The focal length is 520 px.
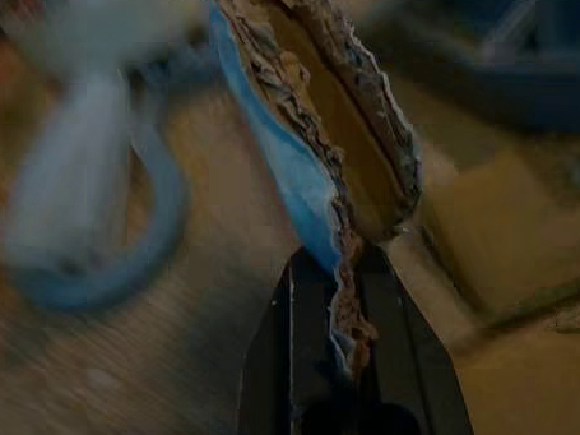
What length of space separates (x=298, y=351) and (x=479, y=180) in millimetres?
102

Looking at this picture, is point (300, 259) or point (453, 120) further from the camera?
point (453, 120)

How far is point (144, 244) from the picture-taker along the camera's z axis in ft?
0.54

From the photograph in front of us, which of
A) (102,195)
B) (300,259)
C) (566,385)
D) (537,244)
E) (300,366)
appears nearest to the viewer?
(300,366)

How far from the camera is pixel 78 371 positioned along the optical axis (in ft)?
0.51

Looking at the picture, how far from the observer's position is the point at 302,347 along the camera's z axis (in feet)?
0.24

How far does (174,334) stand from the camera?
0.16 m

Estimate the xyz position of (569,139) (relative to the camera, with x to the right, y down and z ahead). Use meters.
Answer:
(0.083, -0.023, 0.155)

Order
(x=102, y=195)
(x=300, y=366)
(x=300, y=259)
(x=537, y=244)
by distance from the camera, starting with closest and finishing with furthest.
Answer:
(x=300, y=366), (x=300, y=259), (x=537, y=244), (x=102, y=195)

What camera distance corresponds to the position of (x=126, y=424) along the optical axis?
0.15 m

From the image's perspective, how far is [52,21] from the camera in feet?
0.58

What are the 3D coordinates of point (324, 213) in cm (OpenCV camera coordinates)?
(0.5, -0.1, 8.6)

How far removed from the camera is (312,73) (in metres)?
0.10

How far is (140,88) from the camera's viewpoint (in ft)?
0.64

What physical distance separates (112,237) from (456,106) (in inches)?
4.94

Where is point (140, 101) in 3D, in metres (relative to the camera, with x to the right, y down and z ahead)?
(-0.056, -0.044, 0.195)

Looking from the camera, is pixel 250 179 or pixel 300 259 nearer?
pixel 300 259

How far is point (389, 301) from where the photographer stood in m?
0.08

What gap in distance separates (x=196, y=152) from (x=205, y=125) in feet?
0.04

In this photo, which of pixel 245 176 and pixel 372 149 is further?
pixel 245 176

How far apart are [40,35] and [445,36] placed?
0.14 metres

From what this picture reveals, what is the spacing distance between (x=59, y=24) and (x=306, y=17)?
117 millimetres

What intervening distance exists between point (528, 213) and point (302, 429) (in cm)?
10.8
